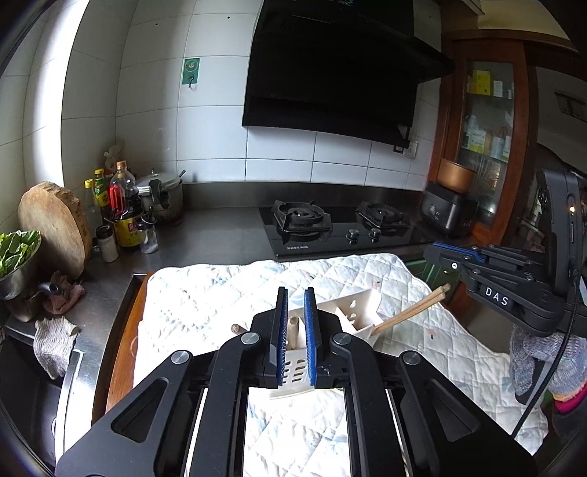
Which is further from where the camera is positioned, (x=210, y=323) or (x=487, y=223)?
(x=487, y=223)

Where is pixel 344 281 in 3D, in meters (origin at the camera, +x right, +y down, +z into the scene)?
(0.124, 0.113, 0.568)

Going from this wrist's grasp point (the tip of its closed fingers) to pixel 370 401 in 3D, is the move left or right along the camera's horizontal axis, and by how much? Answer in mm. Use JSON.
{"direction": "right", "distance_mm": 19}

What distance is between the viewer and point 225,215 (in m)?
0.93

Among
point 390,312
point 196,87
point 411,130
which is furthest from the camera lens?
point 411,130

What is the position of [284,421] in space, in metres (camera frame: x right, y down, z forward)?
(-0.017, 0.264, 0.245)

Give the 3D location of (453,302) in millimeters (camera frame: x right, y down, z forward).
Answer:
(977, 403, 1118)

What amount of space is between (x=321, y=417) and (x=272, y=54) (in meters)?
1.10

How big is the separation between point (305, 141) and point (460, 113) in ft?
3.33

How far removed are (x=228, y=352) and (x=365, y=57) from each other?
115.7 cm

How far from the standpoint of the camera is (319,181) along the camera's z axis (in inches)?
44.13

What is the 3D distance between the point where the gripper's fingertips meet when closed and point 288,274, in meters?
0.45

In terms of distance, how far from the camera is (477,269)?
130 millimetres

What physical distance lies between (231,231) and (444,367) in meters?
0.77

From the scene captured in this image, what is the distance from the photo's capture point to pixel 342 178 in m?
1.15

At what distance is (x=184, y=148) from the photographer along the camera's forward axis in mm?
860

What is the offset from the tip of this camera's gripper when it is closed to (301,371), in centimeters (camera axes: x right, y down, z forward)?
(0.8, 13.7, 12.4)

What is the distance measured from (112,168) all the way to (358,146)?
1.17 meters

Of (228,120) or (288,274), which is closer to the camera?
(288,274)

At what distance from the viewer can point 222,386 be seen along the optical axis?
4.9 centimetres

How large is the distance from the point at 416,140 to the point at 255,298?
50.56 inches

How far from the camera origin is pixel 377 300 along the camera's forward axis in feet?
1.05

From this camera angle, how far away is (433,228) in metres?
1.03

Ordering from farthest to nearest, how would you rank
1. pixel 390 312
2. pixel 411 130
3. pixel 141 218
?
pixel 411 130
pixel 141 218
pixel 390 312

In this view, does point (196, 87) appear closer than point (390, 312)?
No

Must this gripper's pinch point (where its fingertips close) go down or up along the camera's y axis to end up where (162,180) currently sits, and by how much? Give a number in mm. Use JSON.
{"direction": "up", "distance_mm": 244}

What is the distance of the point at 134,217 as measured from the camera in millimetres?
576
